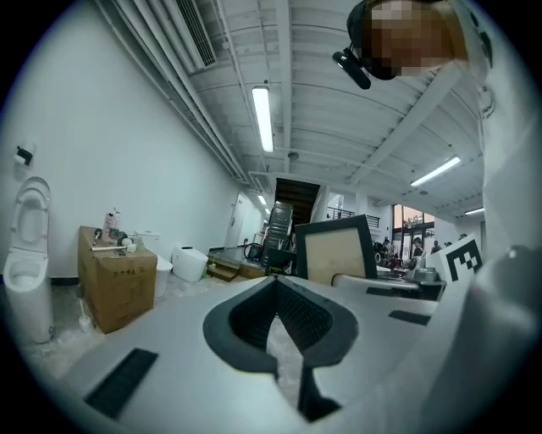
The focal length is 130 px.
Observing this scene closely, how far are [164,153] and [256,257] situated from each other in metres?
3.11

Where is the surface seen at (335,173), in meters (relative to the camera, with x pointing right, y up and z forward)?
(1.505, 1.015, 2.860)

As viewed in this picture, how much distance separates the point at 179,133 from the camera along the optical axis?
4.956 feet

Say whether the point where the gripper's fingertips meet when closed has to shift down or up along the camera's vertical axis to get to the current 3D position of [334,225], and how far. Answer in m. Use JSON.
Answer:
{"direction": "up", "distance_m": 0.038}

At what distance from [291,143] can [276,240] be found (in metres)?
2.14

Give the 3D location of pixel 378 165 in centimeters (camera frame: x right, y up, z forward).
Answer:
(214.5, 101.6, 211.2)

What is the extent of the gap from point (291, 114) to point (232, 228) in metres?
3.72

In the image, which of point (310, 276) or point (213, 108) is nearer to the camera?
point (310, 276)

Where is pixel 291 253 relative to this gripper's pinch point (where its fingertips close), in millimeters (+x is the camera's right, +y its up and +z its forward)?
(314, -650, 2130)

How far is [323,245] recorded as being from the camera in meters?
0.17

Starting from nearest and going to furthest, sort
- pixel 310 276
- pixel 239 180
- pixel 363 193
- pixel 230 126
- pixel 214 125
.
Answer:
pixel 310 276 < pixel 214 125 < pixel 230 126 < pixel 363 193 < pixel 239 180

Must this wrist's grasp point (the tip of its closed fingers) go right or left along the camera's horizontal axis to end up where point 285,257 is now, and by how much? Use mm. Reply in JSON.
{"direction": "right", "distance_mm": 207}

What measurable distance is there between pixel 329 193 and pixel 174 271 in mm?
3776

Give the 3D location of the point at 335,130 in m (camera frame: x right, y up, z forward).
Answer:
(0.983, 1.338, 1.706)

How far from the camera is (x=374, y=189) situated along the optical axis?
2867 mm

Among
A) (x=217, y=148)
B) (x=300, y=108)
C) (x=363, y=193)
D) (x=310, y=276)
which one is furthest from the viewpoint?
(x=363, y=193)

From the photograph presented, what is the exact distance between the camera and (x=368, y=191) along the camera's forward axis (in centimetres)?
286.8

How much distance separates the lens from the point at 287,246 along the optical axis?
3.18m

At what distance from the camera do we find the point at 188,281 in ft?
5.63

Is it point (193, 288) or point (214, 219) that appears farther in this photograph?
point (214, 219)

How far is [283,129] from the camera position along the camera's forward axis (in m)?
1.95

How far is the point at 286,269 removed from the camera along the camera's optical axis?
253.4cm

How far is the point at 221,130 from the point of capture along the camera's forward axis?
2176mm

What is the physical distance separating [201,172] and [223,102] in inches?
53.35

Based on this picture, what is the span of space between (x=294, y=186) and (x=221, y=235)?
100.70 inches

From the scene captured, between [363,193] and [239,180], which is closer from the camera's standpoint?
[363,193]

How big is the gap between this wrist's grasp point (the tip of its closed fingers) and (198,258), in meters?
2.22
